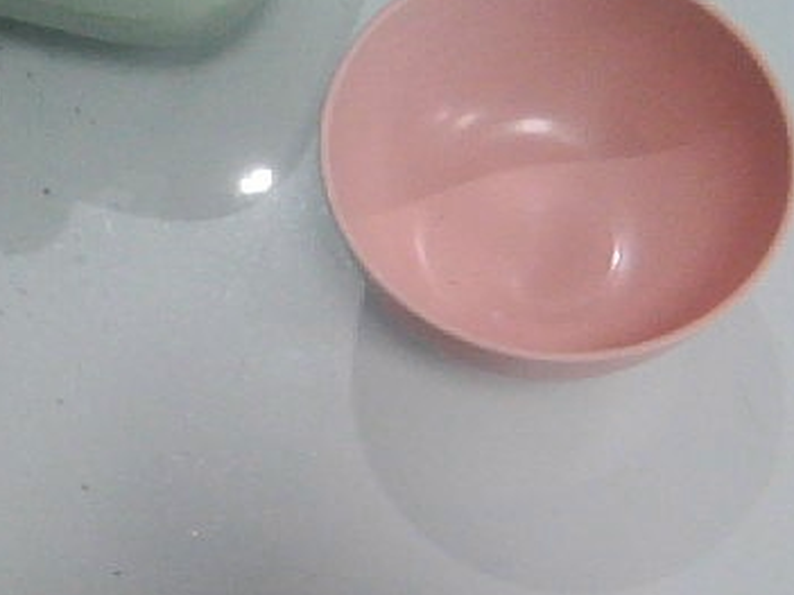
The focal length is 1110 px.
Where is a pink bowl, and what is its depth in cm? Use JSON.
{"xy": [559, 145], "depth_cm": 36.3}
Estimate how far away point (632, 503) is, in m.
0.340
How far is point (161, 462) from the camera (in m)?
0.345
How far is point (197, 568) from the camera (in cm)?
33.3
